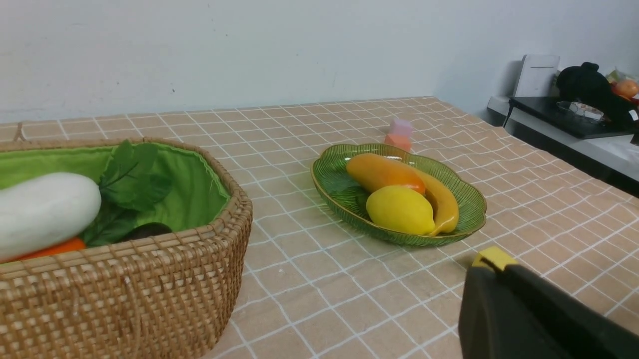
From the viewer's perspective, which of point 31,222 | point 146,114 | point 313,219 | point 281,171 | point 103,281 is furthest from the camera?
point 146,114

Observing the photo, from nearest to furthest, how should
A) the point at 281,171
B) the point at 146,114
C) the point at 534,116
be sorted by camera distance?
the point at 281,171 → the point at 146,114 → the point at 534,116

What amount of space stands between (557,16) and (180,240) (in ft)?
4.137

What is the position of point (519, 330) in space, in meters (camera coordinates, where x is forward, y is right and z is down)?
(0.083, 0.036, 0.027)

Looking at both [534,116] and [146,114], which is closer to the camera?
[146,114]

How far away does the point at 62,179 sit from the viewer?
0.361 meters

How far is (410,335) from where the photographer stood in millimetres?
438

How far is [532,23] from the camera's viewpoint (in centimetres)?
116.8

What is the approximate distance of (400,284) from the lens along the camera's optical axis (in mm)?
499

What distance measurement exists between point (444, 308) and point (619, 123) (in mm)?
902

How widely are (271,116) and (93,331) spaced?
0.598 meters

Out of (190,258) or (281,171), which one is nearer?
(190,258)

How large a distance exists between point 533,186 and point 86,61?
0.757 m

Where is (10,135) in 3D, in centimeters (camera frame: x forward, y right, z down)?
(61.0, -42.0, -6.7)

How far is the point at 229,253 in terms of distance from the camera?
328 mm

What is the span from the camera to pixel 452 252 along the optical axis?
0.575m

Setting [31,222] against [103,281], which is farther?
[31,222]

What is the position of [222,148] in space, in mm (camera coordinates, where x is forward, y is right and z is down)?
(695, -154, -57)

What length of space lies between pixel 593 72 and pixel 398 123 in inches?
24.10

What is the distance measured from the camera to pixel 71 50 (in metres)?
0.646

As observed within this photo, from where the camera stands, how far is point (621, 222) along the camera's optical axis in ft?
2.456

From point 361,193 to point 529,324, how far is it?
56.8 centimetres

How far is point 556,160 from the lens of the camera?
0.936 metres
